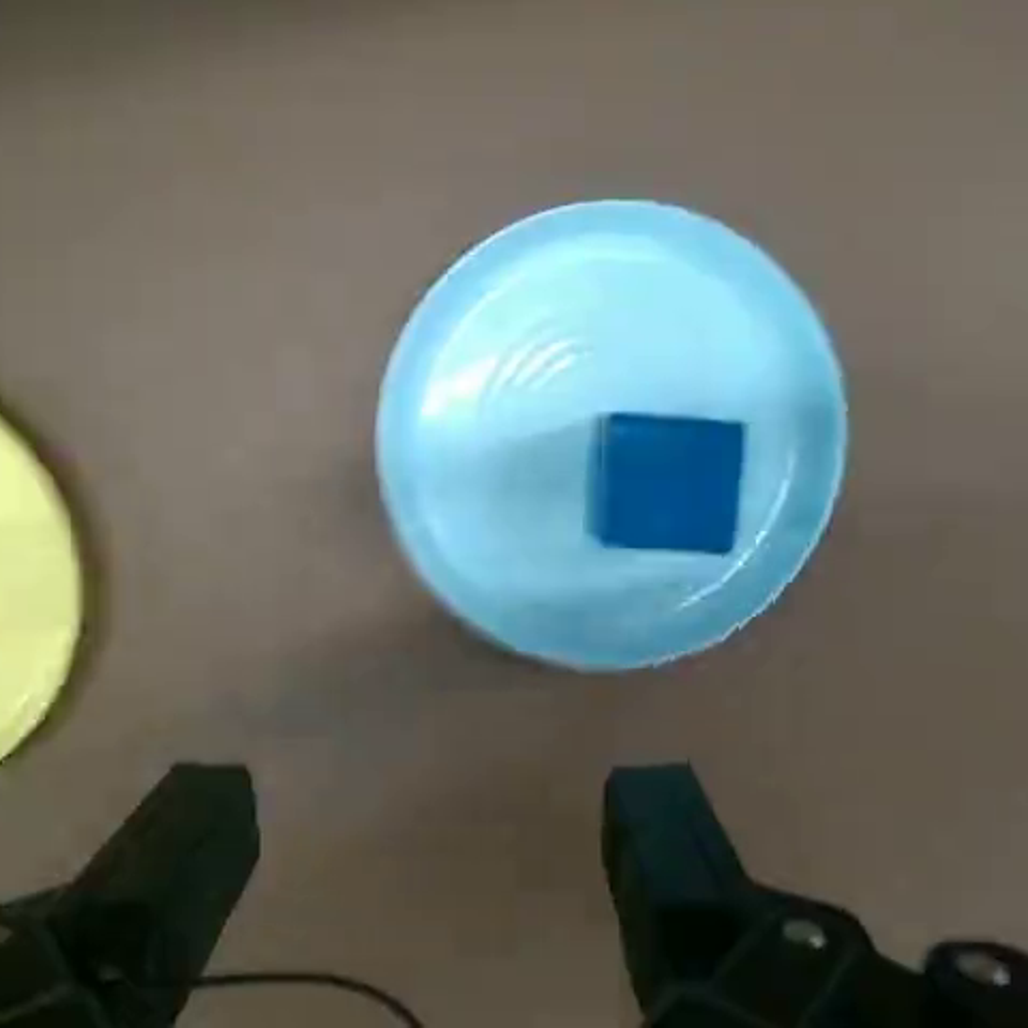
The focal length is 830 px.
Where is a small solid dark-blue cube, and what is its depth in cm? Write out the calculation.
Pixel: (664, 472)
Endpoints: (593, 478), (740, 488)
Size in pixels = sqrt((740 - 593)^2 + (488 - 478)^2) = 147 px
True size: about 5.3 cm
Depth = focal length * true size / size in pixels = 830 * 5.3 / 147 = 29.9 cm
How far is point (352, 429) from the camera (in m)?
0.35
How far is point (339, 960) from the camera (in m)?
0.38
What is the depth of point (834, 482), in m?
0.34
